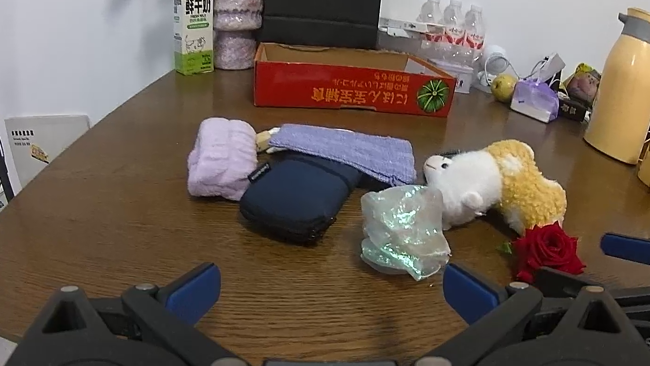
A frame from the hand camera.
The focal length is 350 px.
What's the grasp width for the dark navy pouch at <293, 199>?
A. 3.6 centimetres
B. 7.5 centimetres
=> B
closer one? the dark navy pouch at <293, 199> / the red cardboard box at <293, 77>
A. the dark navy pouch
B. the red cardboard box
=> A
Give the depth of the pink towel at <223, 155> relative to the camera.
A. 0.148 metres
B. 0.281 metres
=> B
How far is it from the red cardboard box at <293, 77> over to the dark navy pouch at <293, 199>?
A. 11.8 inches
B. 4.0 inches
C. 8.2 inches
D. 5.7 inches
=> A
